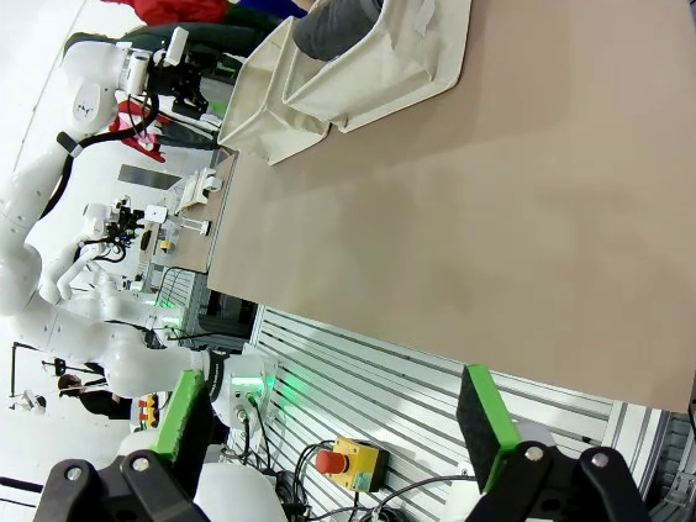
Input: Point 543,91 or point 622,225: which one is nearer the camera?
Output: Point 622,225
Input: Tell me how much more distant point 272,183 is than point 629,378. [meters]
Output: Around 0.700 meters
Input: I'd like the distance from the camera to point 252,233. [meters]
Output: Around 1.008 meters
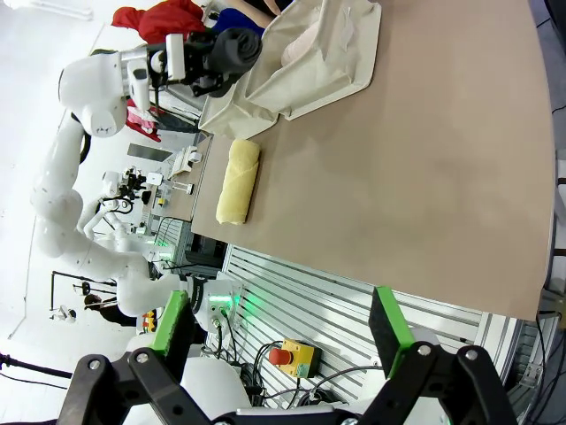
Input: Point 233,37 or point 506,27: which one is nearer the camera?
Output: Point 506,27
Input: I'd like the distance from the camera to point 216,394. [meters]
Output: Around 0.292 meters
